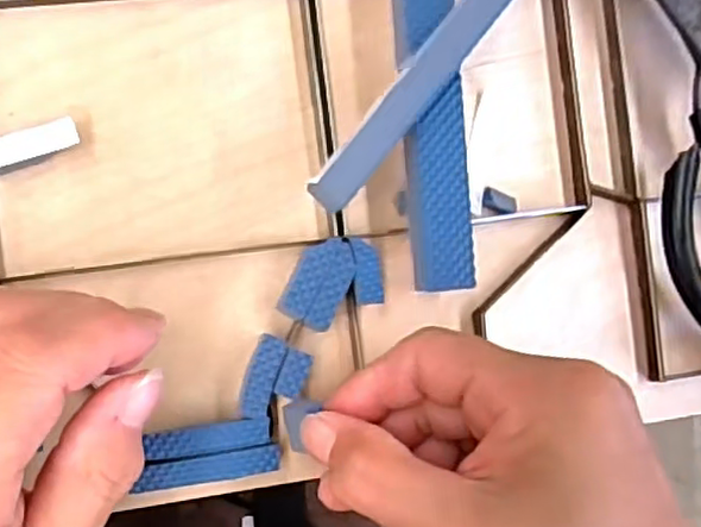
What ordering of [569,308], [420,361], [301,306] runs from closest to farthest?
1. [420,361]
2. [301,306]
3. [569,308]

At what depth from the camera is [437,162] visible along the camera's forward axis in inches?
10.20

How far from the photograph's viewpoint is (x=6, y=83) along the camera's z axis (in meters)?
0.233

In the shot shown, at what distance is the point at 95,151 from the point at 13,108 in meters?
0.030

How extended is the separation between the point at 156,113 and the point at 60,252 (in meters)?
0.056

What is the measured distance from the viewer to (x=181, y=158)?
24.9 centimetres

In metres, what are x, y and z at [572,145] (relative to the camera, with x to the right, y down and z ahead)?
(0.074, -0.039, 0.297)

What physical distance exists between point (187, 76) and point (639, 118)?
165 mm

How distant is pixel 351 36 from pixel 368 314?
0.311 feet

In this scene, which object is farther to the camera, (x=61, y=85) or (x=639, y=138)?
(x=639, y=138)

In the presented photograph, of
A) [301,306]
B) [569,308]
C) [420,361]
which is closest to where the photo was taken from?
[420,361]

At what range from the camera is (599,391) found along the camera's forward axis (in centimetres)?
20.6

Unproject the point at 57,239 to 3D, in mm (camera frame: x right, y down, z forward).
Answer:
(-96, -8, 232)

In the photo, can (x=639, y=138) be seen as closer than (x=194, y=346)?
No

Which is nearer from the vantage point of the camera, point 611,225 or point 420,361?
point 420,361

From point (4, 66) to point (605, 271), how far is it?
22.2 cm

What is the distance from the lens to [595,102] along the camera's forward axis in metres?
0.306

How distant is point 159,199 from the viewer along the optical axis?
24.6cm

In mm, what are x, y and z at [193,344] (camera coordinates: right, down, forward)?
(-53, 27, 244)

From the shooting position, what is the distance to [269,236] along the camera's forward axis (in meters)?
0.257

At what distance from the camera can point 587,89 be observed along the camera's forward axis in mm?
307

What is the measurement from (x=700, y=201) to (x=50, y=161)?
9.39 inches

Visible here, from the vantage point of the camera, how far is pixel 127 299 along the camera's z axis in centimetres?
23.6
